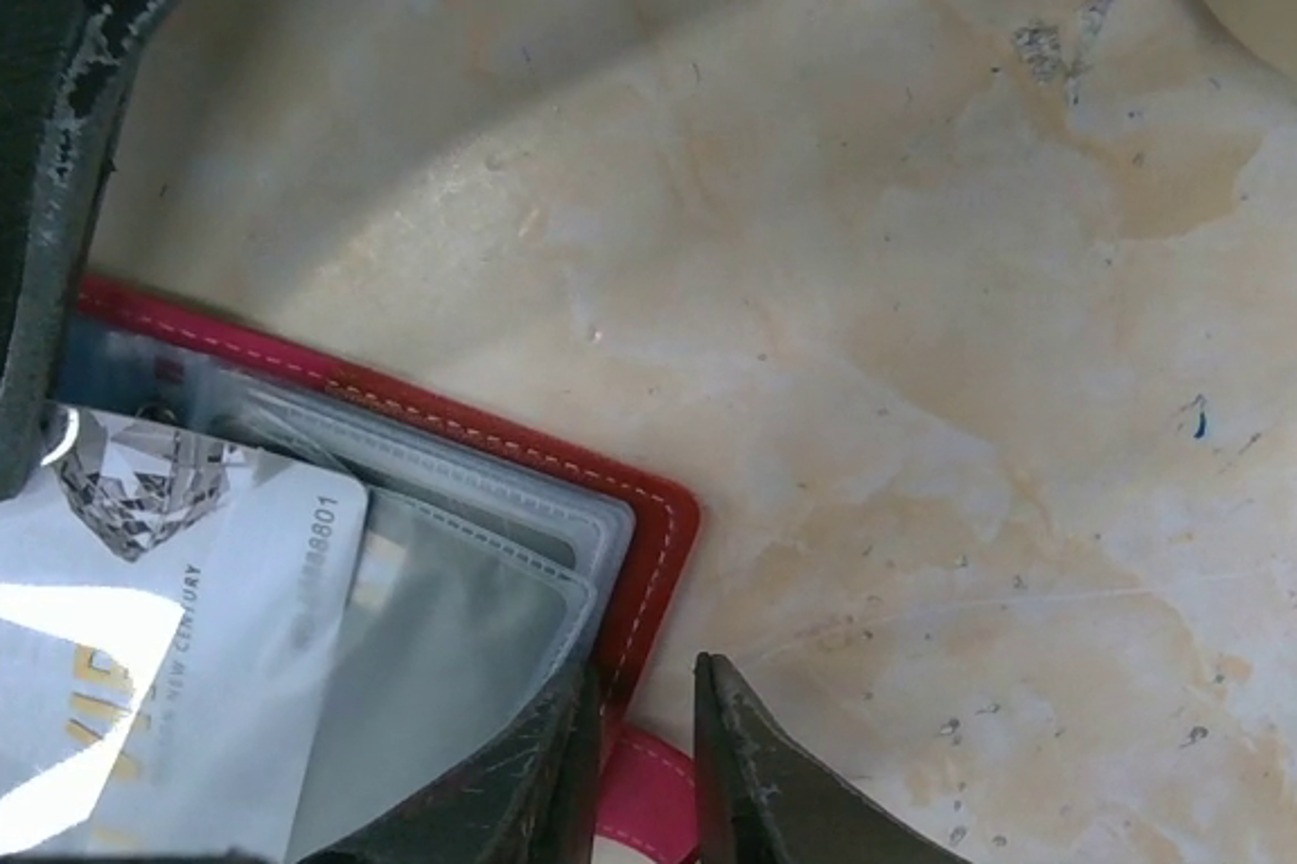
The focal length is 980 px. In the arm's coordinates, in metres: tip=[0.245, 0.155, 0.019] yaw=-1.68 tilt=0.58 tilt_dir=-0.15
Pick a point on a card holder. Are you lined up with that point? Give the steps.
Card holder: at (646, 795)
Where the gripper would land: (644, 659)
Error right in the image ≈ 0.001 m
Error up in the image ≈ -0.024 m
Image right, in the arm's axes = (cos(yaw), sin(yaw)) = (cos(-1.68), sin(-1.68)) = (-0.109, -0.994)
Image up, in the arm's axes = (-sin(yaw), cos(yaw)) = (0.994, -0.109)
Move = error right × image right + error up × image up = 0.001 × (-0.109, -0.994) + (-0.024) × (0.994, -0.109) = (-0.024, 0.002) m
Target = tip + move = (0.245, 0.155) + (-0.024, 0.002) = (0.221, 0.157) m
Distance to move = √((-0.024)² + 0.002²) = 0.024 m
Lined up (within 0.02 m)? 0.024 ≥ 0.02, so no
